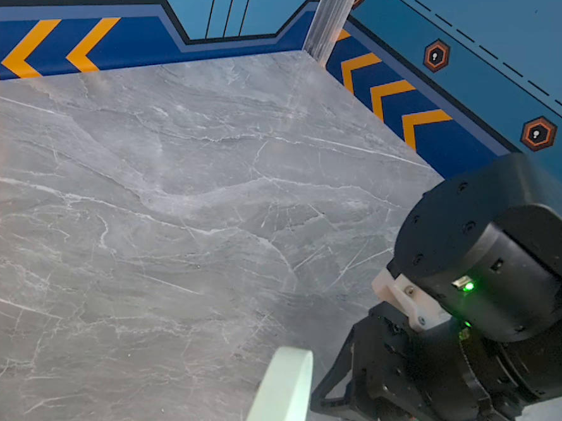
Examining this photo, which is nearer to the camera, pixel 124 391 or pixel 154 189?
pixel 124 391

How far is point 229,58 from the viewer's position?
2.435 ft

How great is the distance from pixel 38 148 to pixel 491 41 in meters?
0.65

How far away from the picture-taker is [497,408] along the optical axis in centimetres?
24.4

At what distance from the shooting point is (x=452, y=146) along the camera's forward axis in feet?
2.54

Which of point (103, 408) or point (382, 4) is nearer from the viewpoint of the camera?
point (103, 408)

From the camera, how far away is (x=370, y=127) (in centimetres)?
75.2

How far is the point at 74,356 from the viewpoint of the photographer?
1.048ft

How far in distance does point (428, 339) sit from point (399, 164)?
460 millimetres

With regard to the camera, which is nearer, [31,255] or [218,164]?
[31,255]

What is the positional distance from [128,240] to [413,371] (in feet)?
0.94

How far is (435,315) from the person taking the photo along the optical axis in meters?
0.31

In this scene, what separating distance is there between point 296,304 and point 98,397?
0.21 meters

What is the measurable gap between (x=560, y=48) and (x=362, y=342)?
56.0 cm

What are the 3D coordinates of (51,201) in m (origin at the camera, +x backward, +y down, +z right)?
(-0.412, -0.009, -0.235)

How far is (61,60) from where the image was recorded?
57.4 centimetres

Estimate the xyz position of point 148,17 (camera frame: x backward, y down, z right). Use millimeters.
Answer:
(-627, -260, -196)

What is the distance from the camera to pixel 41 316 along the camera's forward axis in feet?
1.08

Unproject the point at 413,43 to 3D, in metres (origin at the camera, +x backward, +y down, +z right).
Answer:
(-0.787, -0.262, 0.219)

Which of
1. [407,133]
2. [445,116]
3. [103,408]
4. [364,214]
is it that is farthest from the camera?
[407,133]

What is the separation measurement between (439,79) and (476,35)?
0.254 ft

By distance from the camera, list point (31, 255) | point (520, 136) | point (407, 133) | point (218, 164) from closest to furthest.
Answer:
point (31, 255) < point (218, 164) < point (520, 136) < point (407, 133)

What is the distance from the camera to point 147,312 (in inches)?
14.58
